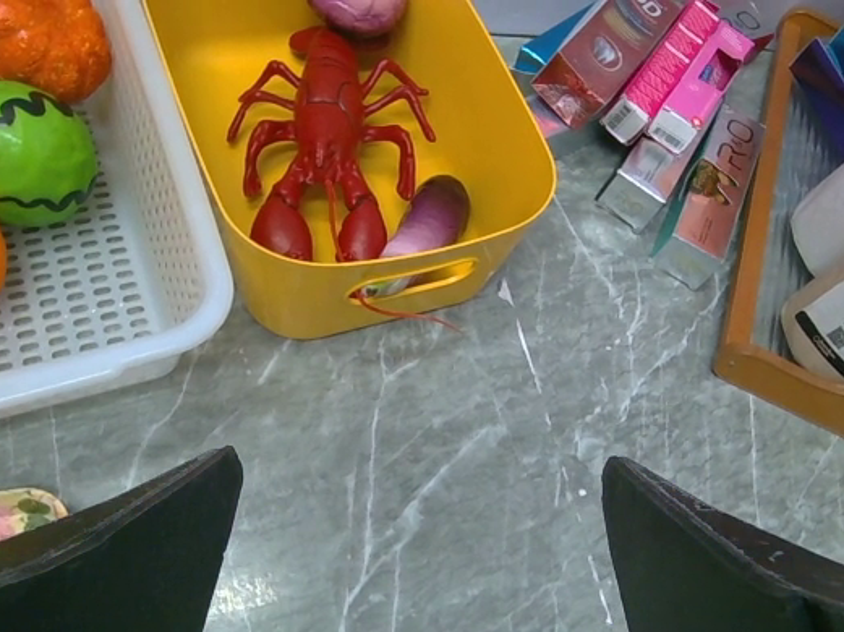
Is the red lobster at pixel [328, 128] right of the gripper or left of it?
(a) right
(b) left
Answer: b
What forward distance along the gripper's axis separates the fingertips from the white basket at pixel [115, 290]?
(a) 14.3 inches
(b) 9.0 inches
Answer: b
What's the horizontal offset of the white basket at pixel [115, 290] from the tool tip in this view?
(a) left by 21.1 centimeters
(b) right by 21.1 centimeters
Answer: a
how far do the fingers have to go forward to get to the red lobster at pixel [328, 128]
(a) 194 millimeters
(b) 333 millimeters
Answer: b
